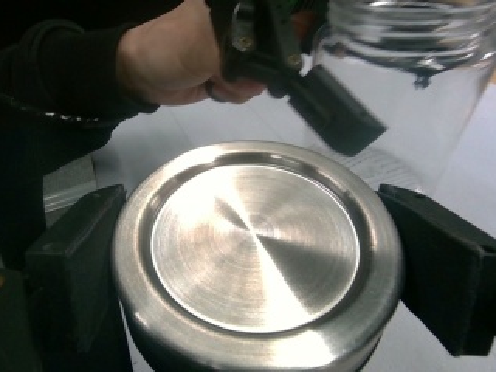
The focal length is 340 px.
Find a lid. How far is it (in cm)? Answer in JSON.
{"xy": [256, 248], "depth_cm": 7.9}
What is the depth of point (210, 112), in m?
0.426
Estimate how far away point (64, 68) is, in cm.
24.4
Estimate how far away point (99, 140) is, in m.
0.286
